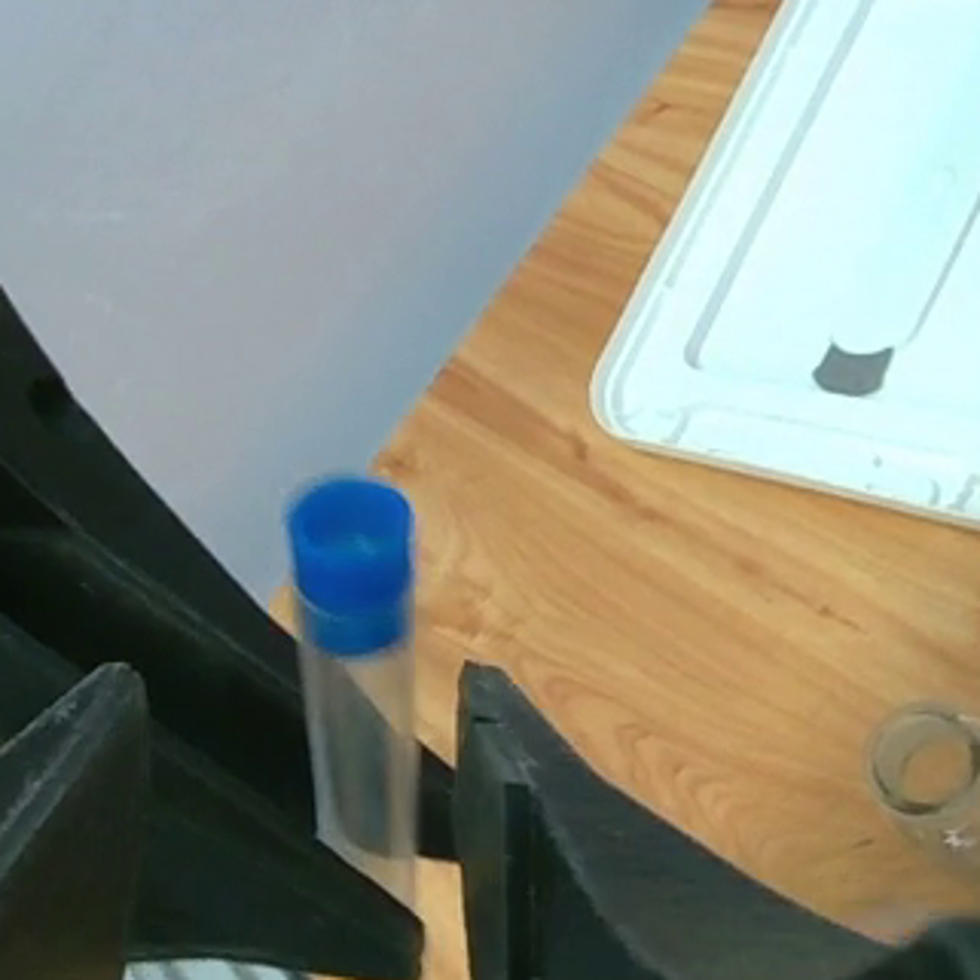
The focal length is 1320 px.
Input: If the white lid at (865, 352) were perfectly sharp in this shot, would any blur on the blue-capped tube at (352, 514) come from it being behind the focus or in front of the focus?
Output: in front of the focus
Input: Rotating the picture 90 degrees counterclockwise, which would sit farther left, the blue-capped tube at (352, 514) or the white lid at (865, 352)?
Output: the white lid
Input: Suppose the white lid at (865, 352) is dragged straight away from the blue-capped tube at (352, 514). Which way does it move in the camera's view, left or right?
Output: right
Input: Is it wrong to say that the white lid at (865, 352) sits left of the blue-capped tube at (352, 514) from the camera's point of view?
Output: yes
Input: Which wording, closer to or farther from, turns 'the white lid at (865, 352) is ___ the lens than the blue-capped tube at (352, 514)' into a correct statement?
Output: farther from
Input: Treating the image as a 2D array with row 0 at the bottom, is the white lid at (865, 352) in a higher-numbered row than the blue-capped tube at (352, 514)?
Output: yes
